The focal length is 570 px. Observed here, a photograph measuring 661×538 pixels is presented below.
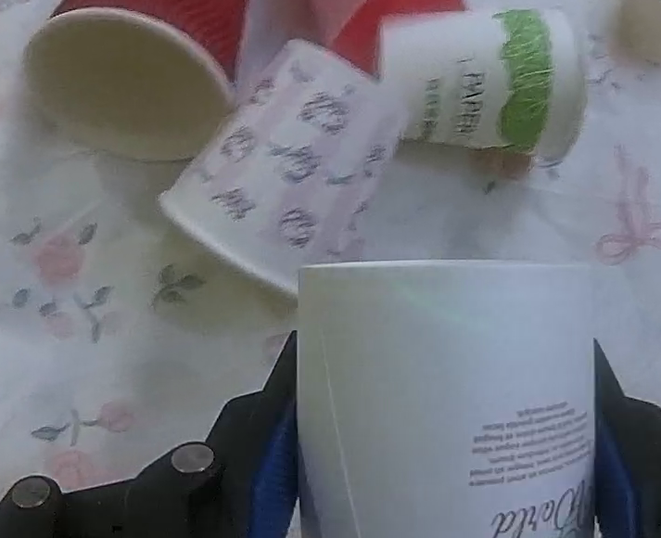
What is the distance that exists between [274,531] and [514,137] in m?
0.191

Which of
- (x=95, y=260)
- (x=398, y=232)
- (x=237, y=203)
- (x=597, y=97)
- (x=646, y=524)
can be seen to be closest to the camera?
(x=646, y=524)

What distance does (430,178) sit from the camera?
0.255 meters

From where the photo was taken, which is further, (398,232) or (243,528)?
(398,232)

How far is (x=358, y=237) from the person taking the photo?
245mm

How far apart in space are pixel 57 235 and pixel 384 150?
14.0 centimetres

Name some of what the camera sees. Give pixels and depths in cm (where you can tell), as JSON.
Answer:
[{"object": "tall white paper cup", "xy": [439, 493], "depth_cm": 7.4}, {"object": "green band", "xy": [528, 81]}, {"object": "red ribbed cup", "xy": [152, 1], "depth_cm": 17.1}, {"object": "floral cup", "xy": [282, 177], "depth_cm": 17.4}]

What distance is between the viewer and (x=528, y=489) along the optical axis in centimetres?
7.4

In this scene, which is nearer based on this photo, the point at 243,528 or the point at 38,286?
the point at 243,528

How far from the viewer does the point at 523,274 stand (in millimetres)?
79

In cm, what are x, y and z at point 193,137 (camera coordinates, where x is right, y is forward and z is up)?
(-5.7, 22.3, 5.1)

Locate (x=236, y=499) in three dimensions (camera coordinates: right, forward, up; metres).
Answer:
(-0.015, 0.078, -0.034)

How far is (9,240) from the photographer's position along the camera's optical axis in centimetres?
21.1

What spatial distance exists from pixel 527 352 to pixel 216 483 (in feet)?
0.163

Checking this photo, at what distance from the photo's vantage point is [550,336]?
79mm

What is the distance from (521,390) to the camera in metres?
0.076

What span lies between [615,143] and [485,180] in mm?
84

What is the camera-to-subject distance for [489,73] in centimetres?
20.7
